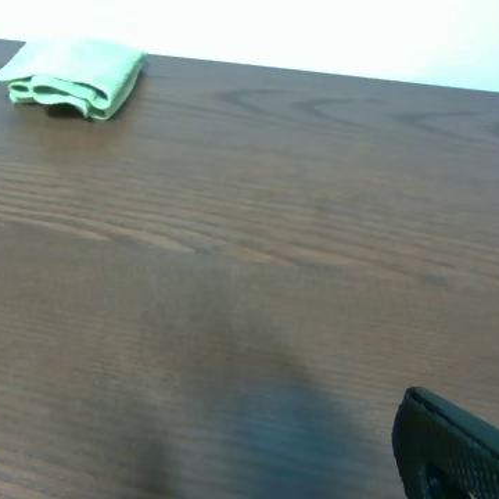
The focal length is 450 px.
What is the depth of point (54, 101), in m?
0.43
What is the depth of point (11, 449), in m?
0.22
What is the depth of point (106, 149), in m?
0.42
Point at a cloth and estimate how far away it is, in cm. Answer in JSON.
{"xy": [78, 74], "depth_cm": 43.7}
